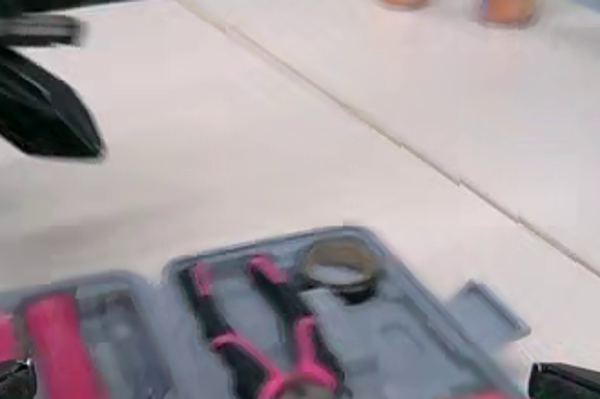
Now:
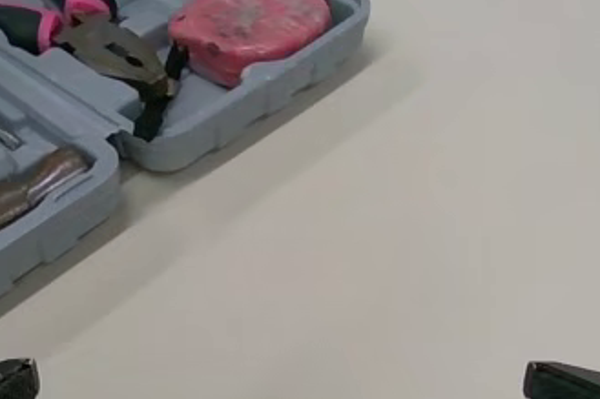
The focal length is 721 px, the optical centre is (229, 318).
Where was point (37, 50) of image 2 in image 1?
out of view
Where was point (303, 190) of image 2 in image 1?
out of view
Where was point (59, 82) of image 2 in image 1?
out of view
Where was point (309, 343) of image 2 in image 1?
out of view
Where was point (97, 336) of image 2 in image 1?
out of view
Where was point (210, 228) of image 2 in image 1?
out of view
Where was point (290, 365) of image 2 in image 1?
out of view
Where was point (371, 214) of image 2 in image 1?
out of view
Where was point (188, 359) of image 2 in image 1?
out of view
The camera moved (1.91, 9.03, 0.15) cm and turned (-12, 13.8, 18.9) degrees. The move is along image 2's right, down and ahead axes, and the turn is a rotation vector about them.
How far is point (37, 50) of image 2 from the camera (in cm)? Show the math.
In image 1: out of view, so can't triangulate
Estimated depth ≈ 28.6 cm
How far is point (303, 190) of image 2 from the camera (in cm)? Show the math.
In image 1: out of view, so can't triangulate
Estimated depth ≈ 23.6 cm
